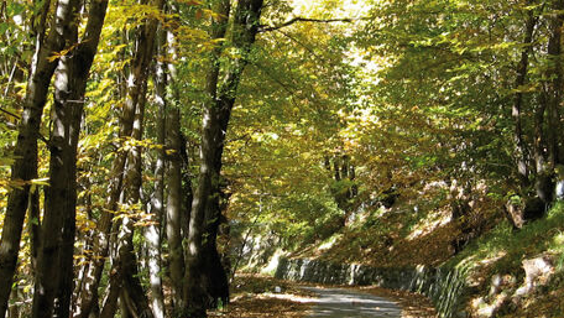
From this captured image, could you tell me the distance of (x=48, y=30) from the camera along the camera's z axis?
9280 mm

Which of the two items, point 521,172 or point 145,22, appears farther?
point 521,172

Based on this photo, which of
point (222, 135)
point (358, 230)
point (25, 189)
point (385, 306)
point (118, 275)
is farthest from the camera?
point (358, 230)

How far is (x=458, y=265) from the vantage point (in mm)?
18130

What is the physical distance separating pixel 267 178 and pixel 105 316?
11.0 meters

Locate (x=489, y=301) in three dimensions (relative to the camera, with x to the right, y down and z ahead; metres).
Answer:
(3.66, 2.52, 14.12)

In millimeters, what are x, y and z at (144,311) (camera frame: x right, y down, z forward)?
(-3047, 3355, 17231)

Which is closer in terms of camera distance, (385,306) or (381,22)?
(381,22)

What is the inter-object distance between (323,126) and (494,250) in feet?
14.9

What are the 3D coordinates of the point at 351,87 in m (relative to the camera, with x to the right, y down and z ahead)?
(1.59, -1.64, 18.26)

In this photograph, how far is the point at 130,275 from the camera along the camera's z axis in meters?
17.0

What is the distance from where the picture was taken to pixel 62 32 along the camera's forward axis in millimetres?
8798

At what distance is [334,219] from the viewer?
4029 centimetres

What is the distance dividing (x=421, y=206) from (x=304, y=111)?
582 inches

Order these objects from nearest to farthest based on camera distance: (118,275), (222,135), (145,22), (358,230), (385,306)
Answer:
1. (145,22)
2. (118,275)
3. (222,135)
4. (385,306)
5. (358,230)

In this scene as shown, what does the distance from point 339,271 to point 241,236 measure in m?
14.8

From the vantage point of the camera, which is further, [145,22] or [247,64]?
[247,64]

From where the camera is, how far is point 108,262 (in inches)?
686

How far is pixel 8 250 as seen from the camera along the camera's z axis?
848 cm

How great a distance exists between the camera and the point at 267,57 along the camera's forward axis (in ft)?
56.8

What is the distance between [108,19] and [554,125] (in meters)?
9.85

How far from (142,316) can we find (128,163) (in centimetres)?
453

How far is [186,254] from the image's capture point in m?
17.1
